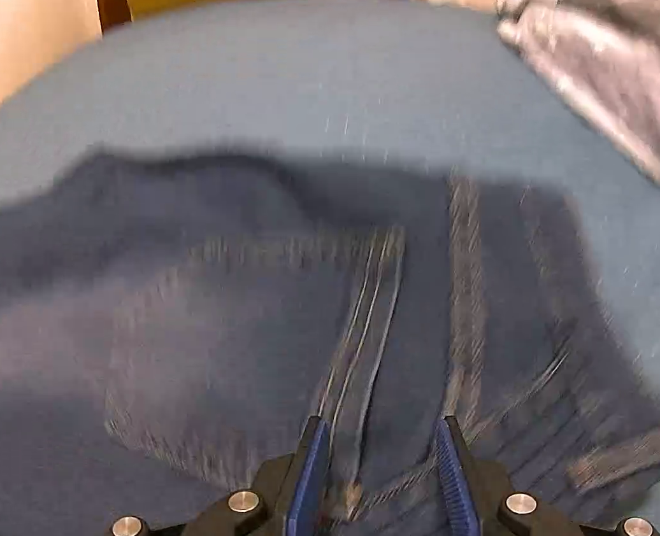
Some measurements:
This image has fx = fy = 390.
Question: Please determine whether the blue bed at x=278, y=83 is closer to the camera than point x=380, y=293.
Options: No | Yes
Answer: No

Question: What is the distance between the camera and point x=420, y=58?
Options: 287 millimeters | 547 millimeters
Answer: 547 millimeters

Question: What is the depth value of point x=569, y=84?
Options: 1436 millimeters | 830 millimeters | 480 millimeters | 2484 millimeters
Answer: 480 millimeters

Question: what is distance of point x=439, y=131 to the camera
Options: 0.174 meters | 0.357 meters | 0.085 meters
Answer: 0.357 meters

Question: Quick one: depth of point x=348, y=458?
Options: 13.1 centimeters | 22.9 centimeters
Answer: 13.1 centimeters

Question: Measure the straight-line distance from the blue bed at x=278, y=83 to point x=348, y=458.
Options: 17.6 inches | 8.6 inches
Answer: 17.6 inches

